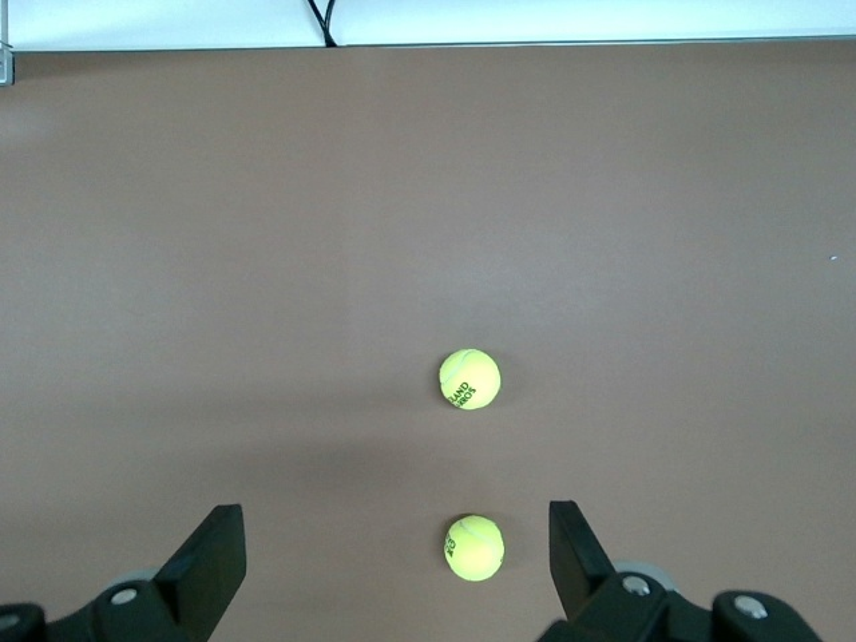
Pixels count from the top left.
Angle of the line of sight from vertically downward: 1°
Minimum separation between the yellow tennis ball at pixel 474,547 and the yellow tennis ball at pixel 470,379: 12.3 cm
